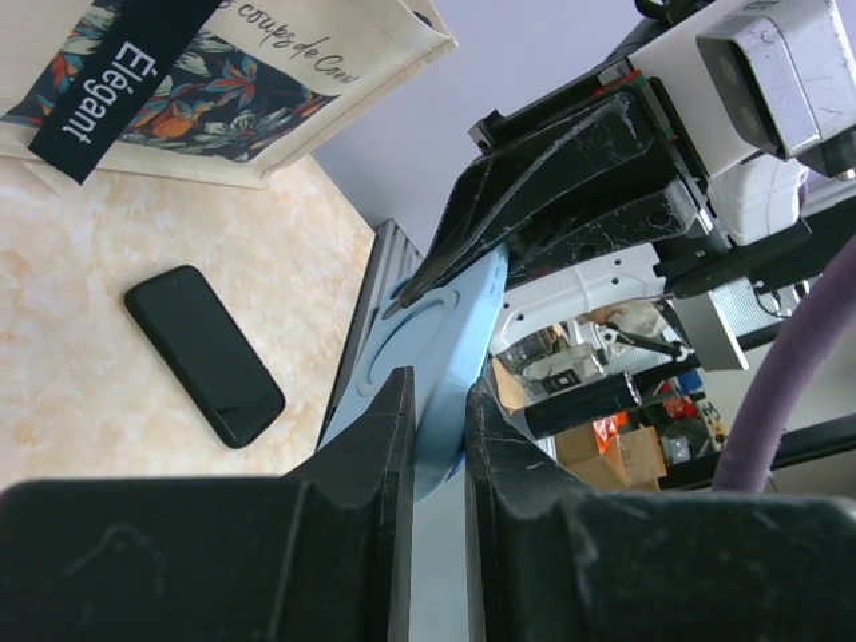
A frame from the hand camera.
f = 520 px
- In the real world, how long is the black phone seen at (177,308)?
- 150 mm
- Estimate the camera's range to the light blue case seen at (442,335).
- 180 mm
- distance from camera to the black phone seen at (177,308)?
- 411 mm
- Please give distance of the light blue case seen at (442,335) from the black phone seen at (177,308).
- 310 mm
